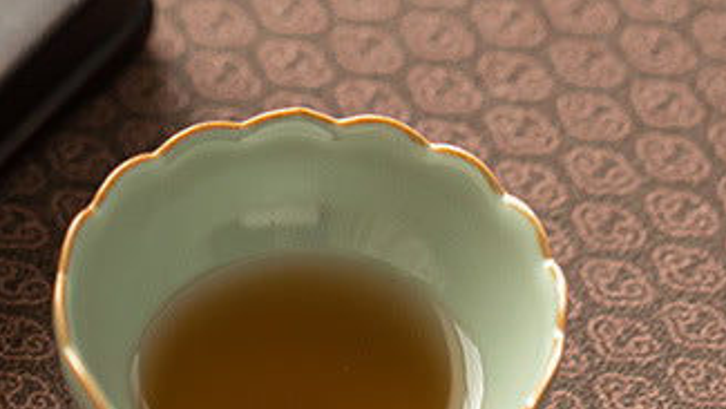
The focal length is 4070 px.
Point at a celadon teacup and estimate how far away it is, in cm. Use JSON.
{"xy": [340, 222], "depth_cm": 71.1}
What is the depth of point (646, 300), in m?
0.756
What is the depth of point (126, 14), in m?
0.789
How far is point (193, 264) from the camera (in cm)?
70.9
